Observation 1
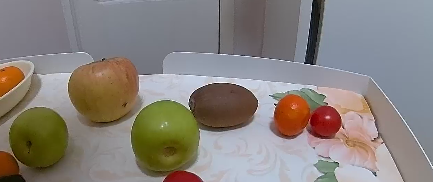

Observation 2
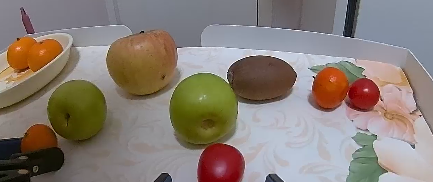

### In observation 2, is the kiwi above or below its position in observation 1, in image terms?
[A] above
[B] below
[A] above

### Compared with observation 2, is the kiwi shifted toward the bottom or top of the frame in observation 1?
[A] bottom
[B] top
[A] bottom

